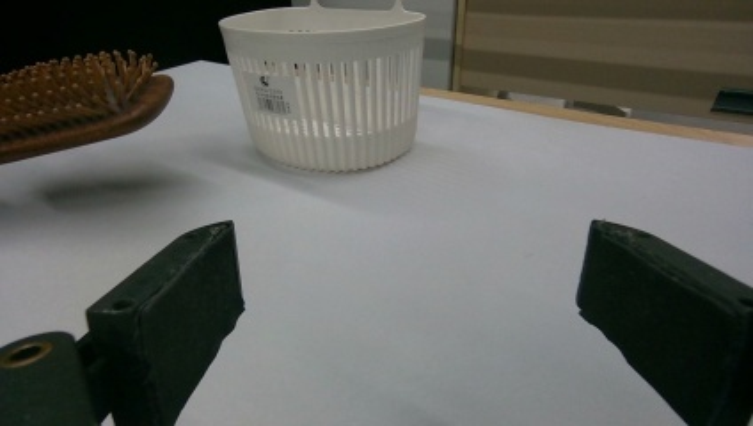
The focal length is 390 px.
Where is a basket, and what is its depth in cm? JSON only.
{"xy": [325, 63], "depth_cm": 24.3}
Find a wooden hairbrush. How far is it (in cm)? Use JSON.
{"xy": [82, 100], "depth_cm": 23.0}
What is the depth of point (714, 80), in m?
1.101
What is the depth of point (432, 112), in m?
0.404
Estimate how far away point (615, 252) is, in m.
0.085
